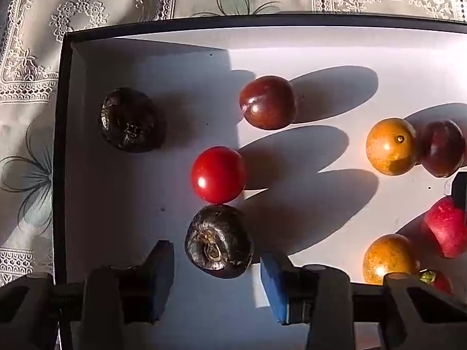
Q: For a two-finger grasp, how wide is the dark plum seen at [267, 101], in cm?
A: Around 3.4 cm
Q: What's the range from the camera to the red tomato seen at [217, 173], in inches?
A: Around 8.8 in
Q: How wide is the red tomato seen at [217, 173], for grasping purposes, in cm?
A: Around 3.4 cm
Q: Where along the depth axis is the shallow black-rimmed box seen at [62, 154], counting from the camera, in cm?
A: Around 22.3 cm
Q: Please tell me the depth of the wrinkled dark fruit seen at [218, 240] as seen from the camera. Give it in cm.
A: Around 21.2 cm
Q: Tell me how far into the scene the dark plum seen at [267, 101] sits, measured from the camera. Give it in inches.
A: Around 9.1 in
